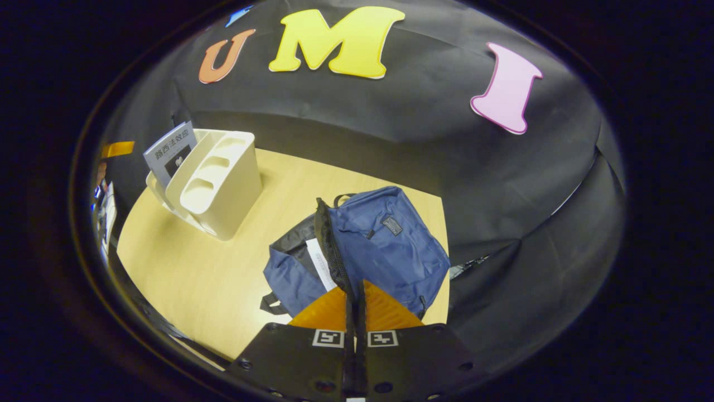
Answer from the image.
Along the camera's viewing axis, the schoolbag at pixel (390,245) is 360 millimeters out.
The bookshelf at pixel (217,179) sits 293 millimeters from the camera.
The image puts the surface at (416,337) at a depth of 64 millimeters.
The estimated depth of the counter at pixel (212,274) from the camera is 318 millimeters.
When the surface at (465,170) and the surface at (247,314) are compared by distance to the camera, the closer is the surface at (247,314).
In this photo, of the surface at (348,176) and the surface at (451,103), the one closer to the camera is the surface at (451,103).
